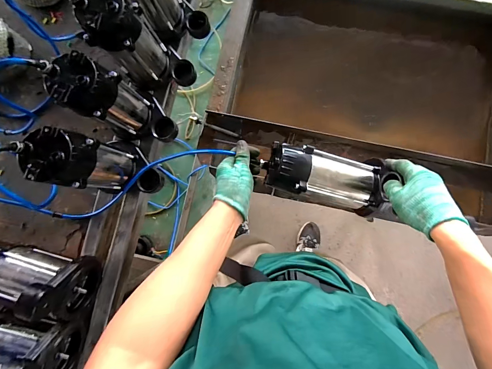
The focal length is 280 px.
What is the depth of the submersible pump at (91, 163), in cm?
53.8
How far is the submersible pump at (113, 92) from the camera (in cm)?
54.7
